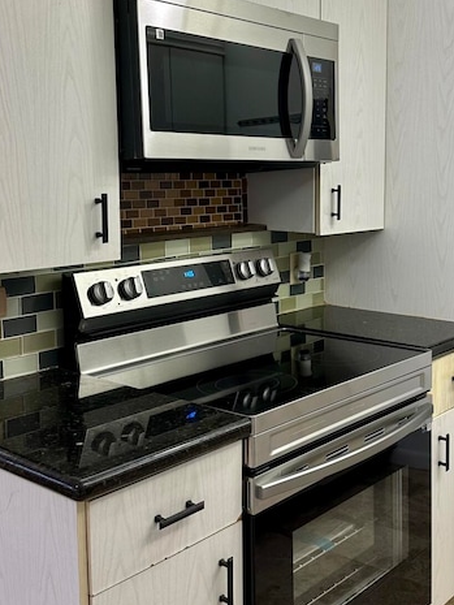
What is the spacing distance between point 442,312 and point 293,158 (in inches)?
33.3

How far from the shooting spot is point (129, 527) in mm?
1524

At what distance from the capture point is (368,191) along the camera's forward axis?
2.72m

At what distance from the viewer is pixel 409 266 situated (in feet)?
9.06

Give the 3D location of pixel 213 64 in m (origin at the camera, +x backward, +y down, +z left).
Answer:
(-1.99, -0.59, 0.03)

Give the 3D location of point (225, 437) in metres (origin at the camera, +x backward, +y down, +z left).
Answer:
(-1.66, 0.27, 0.00)

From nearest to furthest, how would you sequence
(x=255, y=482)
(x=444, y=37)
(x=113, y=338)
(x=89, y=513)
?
1. (x=89, y=513)
2. (x=255, y=482)
3. (x=113, y=338)
4. (x=444, y=37)

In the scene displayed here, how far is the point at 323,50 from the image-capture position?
2.31 m

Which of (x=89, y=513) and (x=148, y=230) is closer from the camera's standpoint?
(x=89, y=513)

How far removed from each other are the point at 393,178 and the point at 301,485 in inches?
51.7

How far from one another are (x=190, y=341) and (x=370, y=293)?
0.86 m

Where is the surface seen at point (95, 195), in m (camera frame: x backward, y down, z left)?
(-1.87, -0.25, 0.30)

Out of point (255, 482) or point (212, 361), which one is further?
point (212, 361)

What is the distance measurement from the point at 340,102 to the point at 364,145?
0.20 metres

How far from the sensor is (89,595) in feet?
4.86

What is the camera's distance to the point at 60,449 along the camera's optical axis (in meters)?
1.59

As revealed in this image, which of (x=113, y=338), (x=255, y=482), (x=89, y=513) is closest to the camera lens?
(x=89, y=513)

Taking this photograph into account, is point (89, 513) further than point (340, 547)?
No

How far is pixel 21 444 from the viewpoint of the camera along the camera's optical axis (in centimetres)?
163

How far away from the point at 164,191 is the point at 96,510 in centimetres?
119

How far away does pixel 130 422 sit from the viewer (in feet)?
5.65

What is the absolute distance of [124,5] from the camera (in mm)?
1827

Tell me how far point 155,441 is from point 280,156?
3.10 feet
